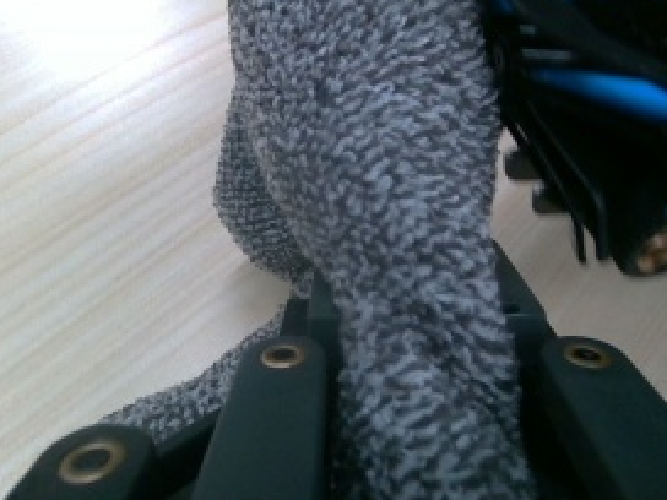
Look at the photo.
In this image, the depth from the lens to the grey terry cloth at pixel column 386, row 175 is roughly 7.4 centimetres.
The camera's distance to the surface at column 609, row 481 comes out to 5.0 centimetres.
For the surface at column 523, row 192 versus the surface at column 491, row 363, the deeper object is the surface at column 523, row 192.
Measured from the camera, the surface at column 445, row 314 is 7.0 centimetres away.
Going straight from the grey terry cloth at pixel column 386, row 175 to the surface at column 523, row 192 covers 13.3 centimetres.
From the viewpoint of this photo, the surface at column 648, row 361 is 16.4 centimetres away.
